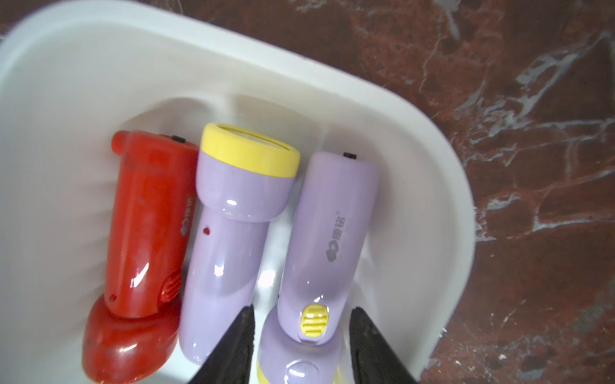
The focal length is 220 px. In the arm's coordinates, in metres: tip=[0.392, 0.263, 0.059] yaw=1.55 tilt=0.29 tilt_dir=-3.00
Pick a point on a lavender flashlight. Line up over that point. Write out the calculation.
Lavender flashlight: pixel (246, 165)
Where the gripper would land: (302, 304)
Offset right in the image: about -0.021 m
Offset up in the image: about 0.062 m
Image right, in the arm's axes = (cos(yaw), sin(yaw)) = (cos(1.55), sin(1.55)) = (0.021, 1.000)
Image up, in the arm's axes = (-sin(yaw), cos(yaw)) = (-1.000, 0.021)
Move = offset right * image right + offset up * image up = -0.021 * (0.021, 1.000) + 0.062 * (-1.000, 0.021) = (-0.062, -0.020) m
New position = tip + move = (0.392, 0.263) + (-0.062, -0.020) = (0.330, 0.243) m
Distance to move = sqrt((-0.062)^2 + (-0.020)^2) = 0.065 m
Already lined up (within 0.02 m)? 0.065 >= 0.02, so no
